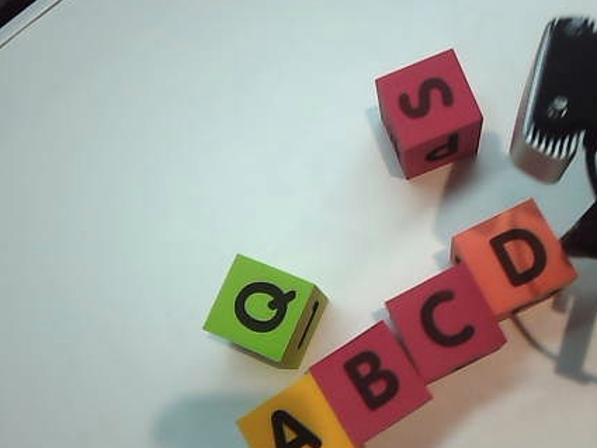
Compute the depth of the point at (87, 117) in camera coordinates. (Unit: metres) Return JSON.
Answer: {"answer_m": 0.487}
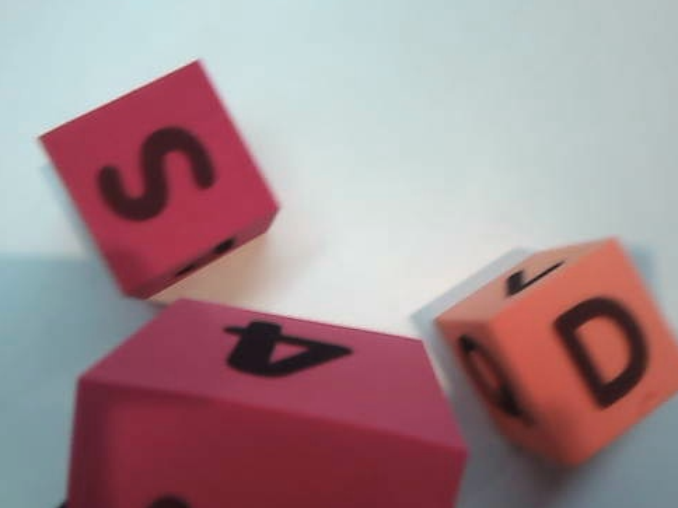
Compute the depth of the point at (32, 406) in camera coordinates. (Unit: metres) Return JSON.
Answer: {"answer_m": 0.212}
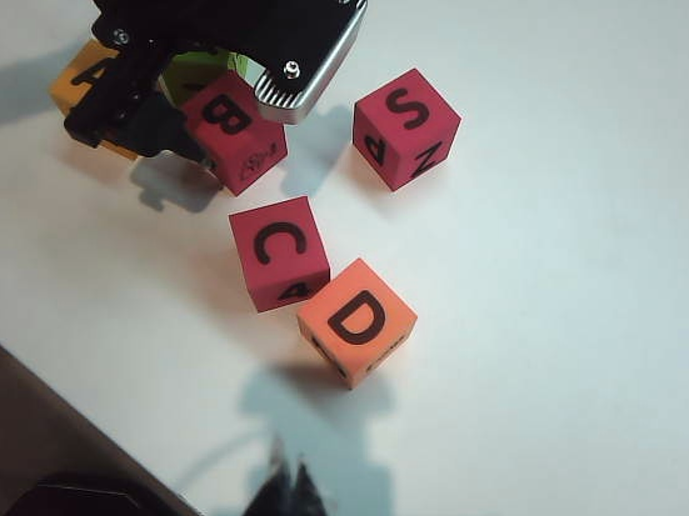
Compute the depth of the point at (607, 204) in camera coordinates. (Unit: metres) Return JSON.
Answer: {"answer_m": 0.409}
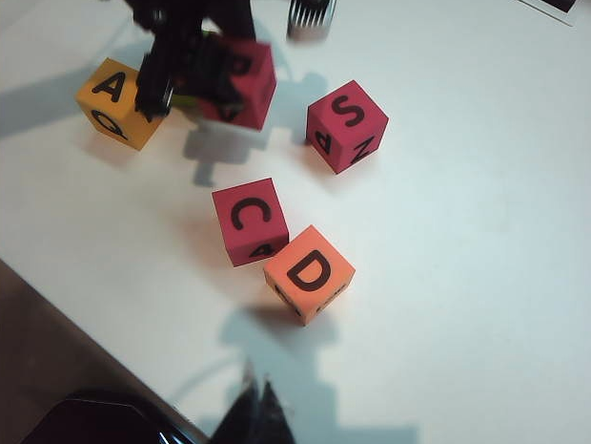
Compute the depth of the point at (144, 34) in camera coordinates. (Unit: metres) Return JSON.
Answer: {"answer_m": 0.466}
